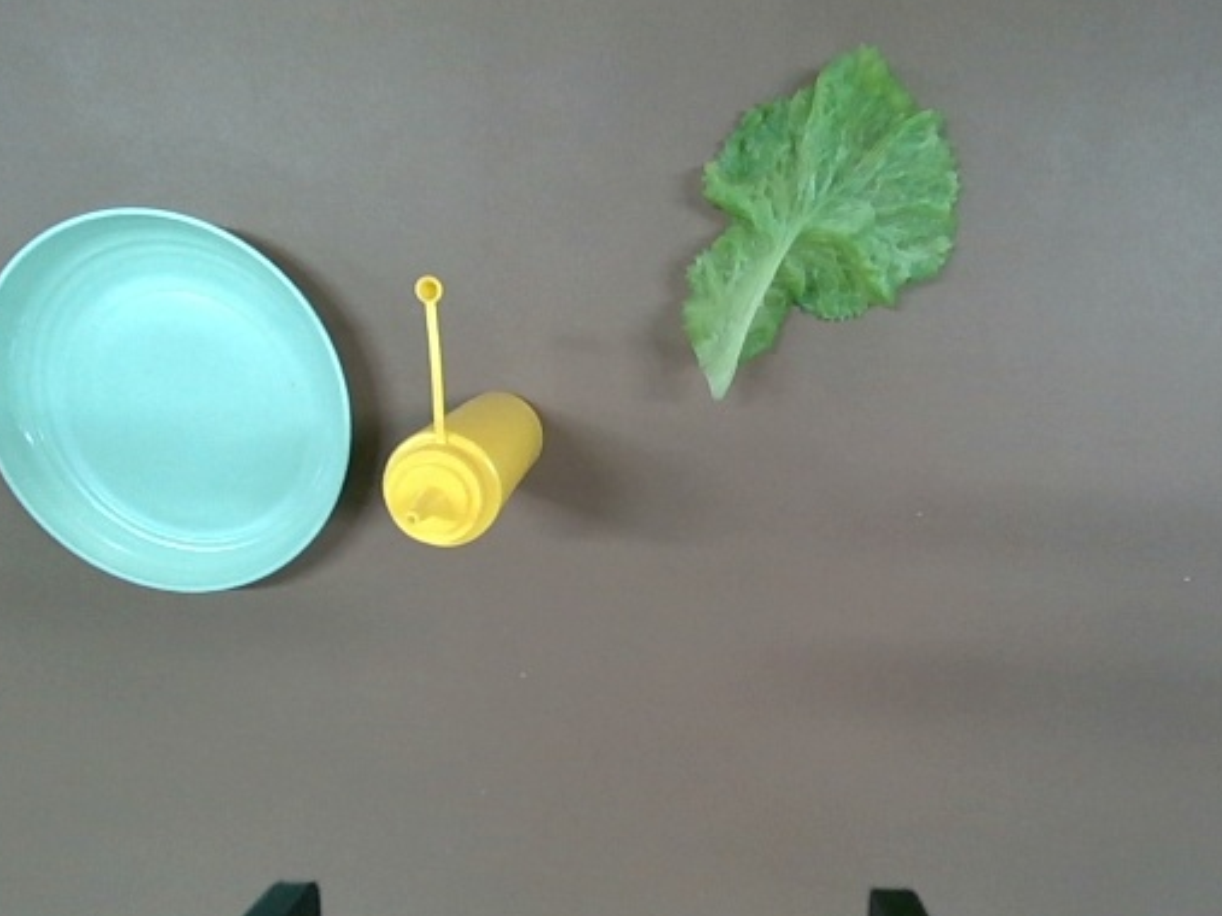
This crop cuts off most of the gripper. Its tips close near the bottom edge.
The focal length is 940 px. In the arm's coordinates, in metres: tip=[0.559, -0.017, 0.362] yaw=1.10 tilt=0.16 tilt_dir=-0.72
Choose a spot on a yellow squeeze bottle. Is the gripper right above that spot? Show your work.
Yellow squeeze bottle: pixel (451, 476)
Spot straight below the gripper: (662, 503)
Error right in the image ≈ -0.077 m
Error up in the image ≈ 0.041 m
Image right, in the arm's axes = (cos(yaw), sin(yaw)) = (cos(1.10), sin(1.10)) = (0.454, 0.891)
Image up, in the arm's axes = (-sin(yaw), cos(yaw)) = (-0.891, 0.454)
Move = error right × image right + error up × image up = -0.077 × (0.454, 0.891) + 0.041 × (-0.891, 0.454) = (-0.071, -0.050) m
Target = tip + move = (0.559, -0.017) + (-0.071, -0.050) = (0.488, -0.067) m
Length of the move = √((-0.071)² + (-0.050)²) = 0.087 m
Lined up (within 0.02 m)? 0.087 ≥ 0.02, so no
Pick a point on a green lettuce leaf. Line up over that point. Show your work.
Green lettuce leaf: pixel (832, 179)
Spot straight below the gripper: (662, 503)
Error right in the image ≈ 0.085 m
Error up in the image ≈ 0.162 m
Image right, in the arm's axes = (cos(yaw), sin(yaw)) = (cos(1.10), sin(1.10)) = (0.454, 0.891)
Image up, in the arm's axes = (-sin(yaw), cos(yaw)) = (-0.891, 0.454)
Move = error right × image right + error up × image up = 0.085 × (0.454, 0.891) + 0.162 × (-0.891, 0.454) = (-0.106, 0.149) m
Target = tip + move = (0.559, -0.017) + (-0.106, 0.149) = (0.453, 0.132) m
Length of the move = √((-0.106)² + 0.149²) = 0.183 m
Lined up before the move (within 0.02 m)? 0.183 ≥ 0.02, so no
